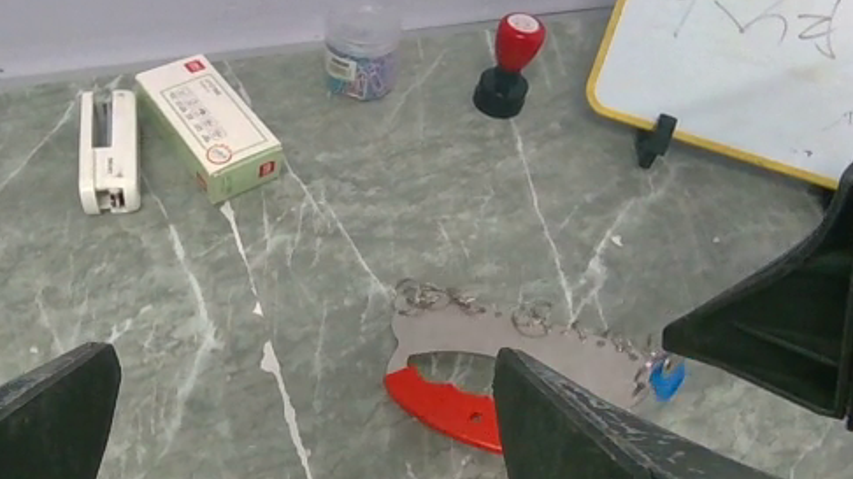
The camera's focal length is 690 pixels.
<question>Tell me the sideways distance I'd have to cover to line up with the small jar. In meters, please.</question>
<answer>right: 0.017</answer>
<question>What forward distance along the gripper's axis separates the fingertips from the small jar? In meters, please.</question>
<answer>0.400</answer>
